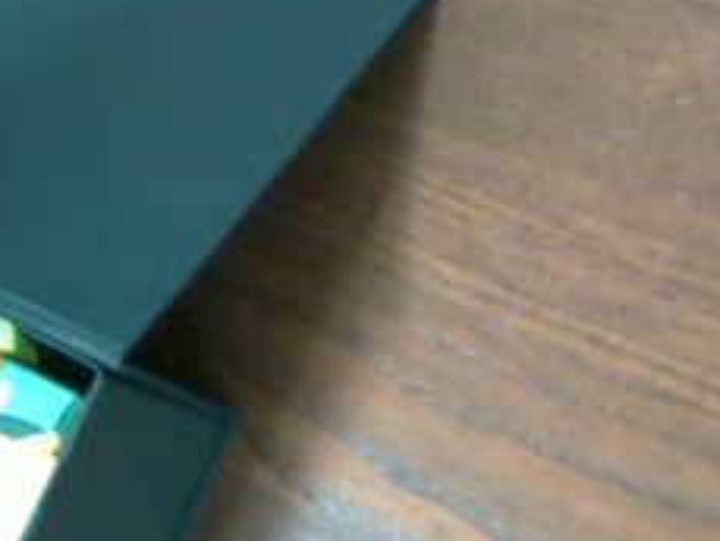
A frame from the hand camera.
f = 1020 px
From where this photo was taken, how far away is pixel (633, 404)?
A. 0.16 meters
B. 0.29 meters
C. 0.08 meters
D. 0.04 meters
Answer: B
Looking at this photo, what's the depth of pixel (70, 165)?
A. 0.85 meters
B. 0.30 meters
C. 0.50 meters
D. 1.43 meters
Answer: B
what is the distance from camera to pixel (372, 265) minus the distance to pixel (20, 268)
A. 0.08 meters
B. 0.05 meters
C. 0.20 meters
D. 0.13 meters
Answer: B
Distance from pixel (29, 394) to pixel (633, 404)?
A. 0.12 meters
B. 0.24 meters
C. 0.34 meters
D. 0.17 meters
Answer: D
